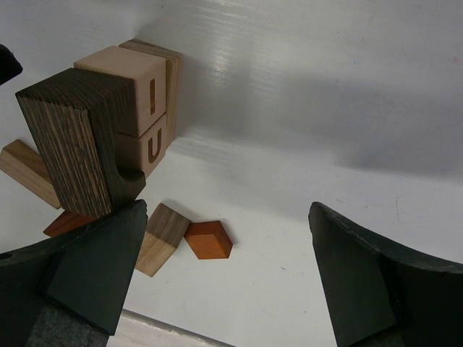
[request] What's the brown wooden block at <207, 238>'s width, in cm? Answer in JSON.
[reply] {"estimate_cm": 3.4}
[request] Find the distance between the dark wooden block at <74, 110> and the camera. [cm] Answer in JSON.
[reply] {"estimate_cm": 9.7}
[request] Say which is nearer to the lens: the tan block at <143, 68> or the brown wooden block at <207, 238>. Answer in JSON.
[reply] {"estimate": "tan block"}
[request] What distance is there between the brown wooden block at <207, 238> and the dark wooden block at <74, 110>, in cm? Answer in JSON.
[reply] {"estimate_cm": 14.8}
